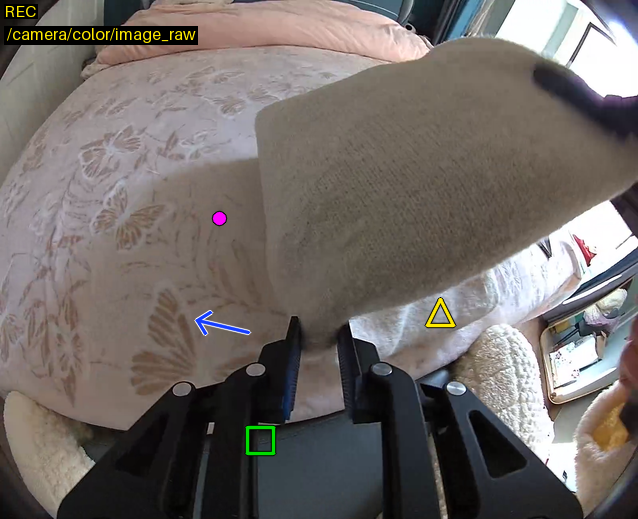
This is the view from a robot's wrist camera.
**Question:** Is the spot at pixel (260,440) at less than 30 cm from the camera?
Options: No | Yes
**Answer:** Yes

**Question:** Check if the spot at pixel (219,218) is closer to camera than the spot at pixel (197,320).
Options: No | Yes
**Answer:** No

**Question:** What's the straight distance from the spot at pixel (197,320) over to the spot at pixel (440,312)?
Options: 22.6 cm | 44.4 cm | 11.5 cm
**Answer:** 22.6 cm

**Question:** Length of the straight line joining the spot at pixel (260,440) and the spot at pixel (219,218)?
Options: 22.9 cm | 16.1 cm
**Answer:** 22.9 cm

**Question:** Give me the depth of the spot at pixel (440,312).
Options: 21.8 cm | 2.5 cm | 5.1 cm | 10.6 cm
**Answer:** 21.8 cm

